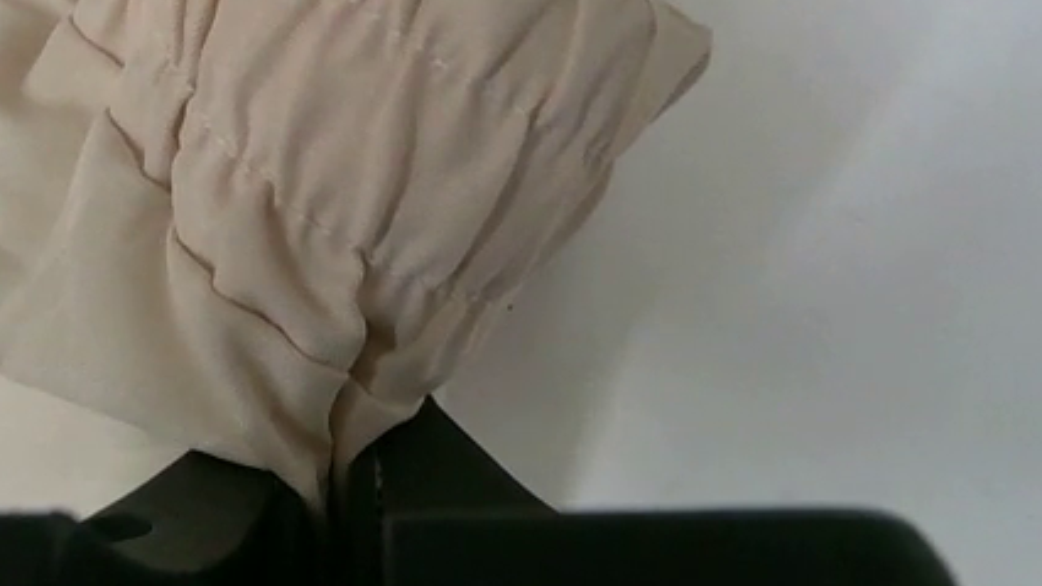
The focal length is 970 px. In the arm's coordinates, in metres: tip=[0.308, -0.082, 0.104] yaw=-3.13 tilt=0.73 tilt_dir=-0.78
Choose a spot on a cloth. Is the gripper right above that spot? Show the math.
Cloth: pixel (283, 96)
Where the gripper would land: (563, 184)
Gap right in the picture ≈ 0.015 m (measured parallel to the ground, though from here the point appears left of the landing spot)
Gap up in the picture ≈ 0.047 m
Picture right, in the arm's axes = (cos(yaw), sin(yaw)) = (cos(-3.13), sin(-3.13)) = (-1.000, -0.012)
Picture up, in the arm's axes = (-sin(yaw), cos(yaw)) = (0.012, -1.000)
Move = gap right · picture right + gap up · picture up = 0.015 · (-1.000, -0.012) + 0.047 · (0.012, -1.000) = (-0.014, -0.047) m
New position = tip + move = (0.308, -0.082) + (-0.014, -0.047) = (0.294, -0.129) m
Length of the move = √((-0.014)² + (-0.047)²) = 0.049 m
Lined up (within 0.02 m)? 0.049 ≥ 0.02, so no
